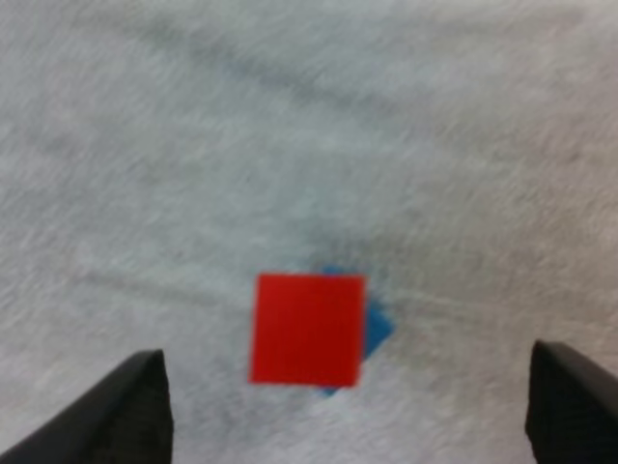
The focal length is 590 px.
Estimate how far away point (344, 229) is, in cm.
27.9
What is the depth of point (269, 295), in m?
0.215
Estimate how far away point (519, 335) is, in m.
0.268
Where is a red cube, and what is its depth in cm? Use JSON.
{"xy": [310, 316], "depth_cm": 21.3}
